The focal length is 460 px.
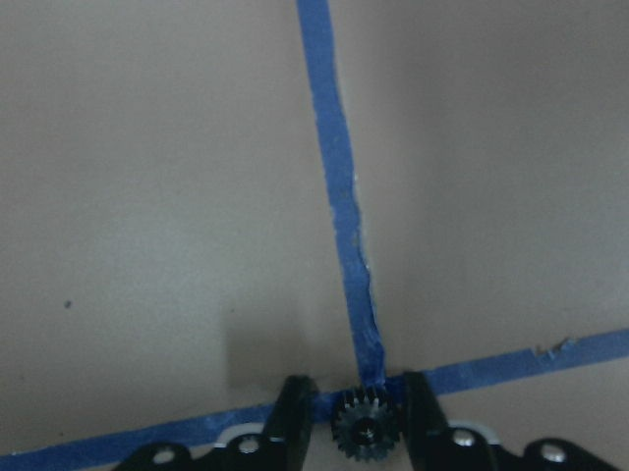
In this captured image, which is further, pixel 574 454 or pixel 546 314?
pixel 546 314

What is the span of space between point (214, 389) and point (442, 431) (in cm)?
7.8

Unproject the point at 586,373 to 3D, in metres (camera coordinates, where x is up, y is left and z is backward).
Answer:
(-0.049, -0.092, -0.161)

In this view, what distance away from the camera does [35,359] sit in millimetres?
149

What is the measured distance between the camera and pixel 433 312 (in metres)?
0.15

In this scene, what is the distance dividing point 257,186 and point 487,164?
0.246 feet

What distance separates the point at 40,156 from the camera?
0.463 ft

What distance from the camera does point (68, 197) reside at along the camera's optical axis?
143 mm

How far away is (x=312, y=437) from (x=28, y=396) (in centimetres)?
9.5

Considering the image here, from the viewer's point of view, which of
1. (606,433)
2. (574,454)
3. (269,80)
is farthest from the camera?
(606,433)

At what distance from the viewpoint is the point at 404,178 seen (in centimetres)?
14.8

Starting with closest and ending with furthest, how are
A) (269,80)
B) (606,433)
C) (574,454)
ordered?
1. (574,454)
2. (269,80)
3. (606,433)

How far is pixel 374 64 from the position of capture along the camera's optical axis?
0.14 metres

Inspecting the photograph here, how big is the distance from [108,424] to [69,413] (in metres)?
0.01

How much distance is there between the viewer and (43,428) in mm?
152

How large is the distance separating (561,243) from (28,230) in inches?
6.79

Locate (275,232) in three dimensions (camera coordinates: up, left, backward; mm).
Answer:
(1, 15, -148)

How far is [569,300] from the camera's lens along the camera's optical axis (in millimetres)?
157

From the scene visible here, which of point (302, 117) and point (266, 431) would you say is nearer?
point (266, 431)

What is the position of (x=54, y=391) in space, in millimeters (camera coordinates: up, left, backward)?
(-52, 88, -151)

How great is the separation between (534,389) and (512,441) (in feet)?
0.07

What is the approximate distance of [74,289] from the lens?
147 millimetres
